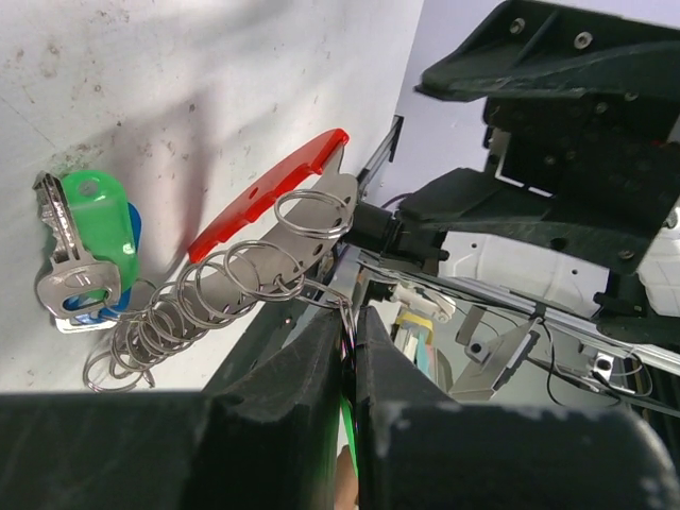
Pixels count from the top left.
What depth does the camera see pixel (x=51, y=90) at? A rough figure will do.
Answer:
14 centimeters
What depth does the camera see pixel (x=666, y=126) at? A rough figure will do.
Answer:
18 centimeters
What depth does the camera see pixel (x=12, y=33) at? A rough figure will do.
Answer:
12 centimeters
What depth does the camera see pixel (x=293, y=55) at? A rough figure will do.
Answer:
29 centimeters
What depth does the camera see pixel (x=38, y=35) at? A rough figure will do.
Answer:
13 centimeters
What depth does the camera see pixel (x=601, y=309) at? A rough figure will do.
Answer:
51 centimeters
